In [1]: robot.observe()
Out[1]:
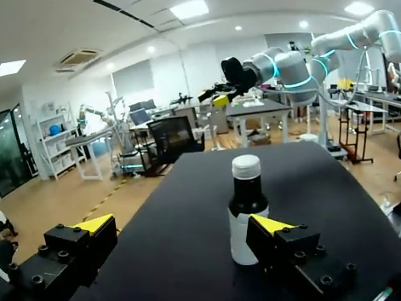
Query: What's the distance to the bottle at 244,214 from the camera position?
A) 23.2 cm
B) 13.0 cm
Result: A
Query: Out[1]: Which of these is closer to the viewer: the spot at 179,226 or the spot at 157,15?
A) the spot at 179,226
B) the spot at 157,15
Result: A
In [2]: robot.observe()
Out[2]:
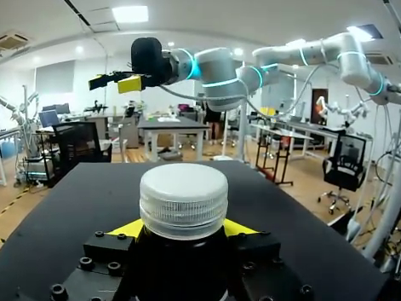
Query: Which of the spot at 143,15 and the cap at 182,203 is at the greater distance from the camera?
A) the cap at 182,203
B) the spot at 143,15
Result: B
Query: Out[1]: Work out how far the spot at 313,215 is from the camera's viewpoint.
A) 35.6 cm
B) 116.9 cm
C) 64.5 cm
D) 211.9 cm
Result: A
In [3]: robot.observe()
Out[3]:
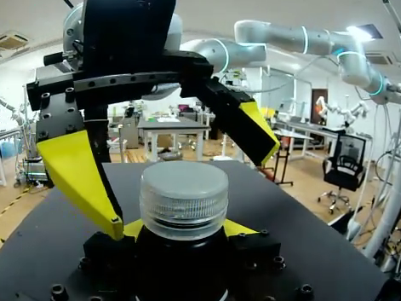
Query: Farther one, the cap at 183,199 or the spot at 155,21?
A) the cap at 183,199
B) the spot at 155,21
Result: B
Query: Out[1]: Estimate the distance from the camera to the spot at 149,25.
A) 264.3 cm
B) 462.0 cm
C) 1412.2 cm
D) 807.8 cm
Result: A
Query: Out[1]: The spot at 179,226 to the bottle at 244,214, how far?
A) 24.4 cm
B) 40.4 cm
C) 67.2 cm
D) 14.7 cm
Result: A
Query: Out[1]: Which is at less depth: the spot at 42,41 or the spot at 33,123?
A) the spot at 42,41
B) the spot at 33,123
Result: A
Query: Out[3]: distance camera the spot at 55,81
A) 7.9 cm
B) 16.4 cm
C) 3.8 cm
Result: A
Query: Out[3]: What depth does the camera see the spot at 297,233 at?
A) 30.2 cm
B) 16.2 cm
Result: A
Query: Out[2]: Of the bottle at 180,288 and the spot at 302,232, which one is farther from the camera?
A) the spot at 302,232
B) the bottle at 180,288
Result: A
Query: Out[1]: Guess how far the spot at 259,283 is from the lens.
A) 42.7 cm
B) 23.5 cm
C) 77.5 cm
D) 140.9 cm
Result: B
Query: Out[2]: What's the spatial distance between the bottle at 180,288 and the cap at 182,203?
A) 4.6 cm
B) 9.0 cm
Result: A
